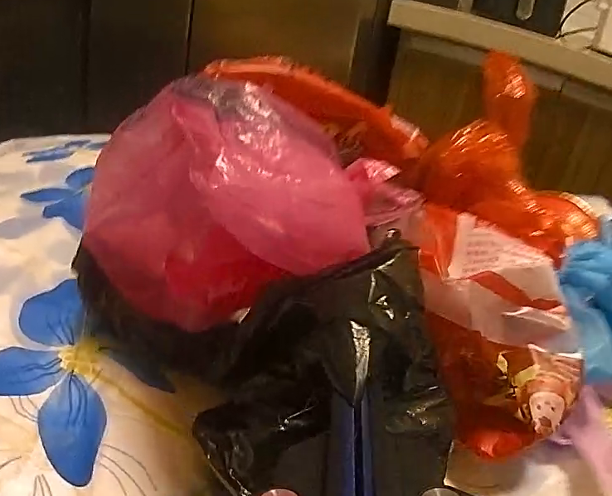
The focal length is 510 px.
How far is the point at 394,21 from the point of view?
88.0 centimetres

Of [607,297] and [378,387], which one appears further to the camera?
[607,297]

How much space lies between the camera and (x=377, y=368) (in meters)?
0.120

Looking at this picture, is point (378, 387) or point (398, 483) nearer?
point (398, 483)

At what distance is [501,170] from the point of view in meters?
0.220

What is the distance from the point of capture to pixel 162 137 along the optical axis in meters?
0.144

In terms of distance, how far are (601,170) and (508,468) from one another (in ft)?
2.684

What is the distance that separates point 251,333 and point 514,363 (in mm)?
83

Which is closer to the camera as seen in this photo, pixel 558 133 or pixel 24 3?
pixel 558 133

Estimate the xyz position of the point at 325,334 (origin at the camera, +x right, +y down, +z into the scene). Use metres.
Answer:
(0.005, 0.021, 0.124)

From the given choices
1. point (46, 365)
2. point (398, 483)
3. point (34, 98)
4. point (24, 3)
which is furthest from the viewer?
point (34, 98)

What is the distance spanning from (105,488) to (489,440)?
5.16 inches

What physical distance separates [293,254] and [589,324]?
130mm

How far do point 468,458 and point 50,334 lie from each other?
0.606 feet

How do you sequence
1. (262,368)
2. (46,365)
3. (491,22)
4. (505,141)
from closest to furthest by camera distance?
(262,368), (46,365), (505,141), (491,22)

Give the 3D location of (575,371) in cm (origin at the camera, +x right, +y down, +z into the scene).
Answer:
(9.0, 4.1, 15.1)

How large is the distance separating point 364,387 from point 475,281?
64mm

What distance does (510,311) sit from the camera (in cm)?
15.4

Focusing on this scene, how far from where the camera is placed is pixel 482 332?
0.157m

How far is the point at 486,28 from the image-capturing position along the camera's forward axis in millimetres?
813

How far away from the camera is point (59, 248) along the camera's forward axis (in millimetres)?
265

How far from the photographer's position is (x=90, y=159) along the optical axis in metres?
0.411

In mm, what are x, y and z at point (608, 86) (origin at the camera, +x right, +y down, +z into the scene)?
(515, -291, 747)
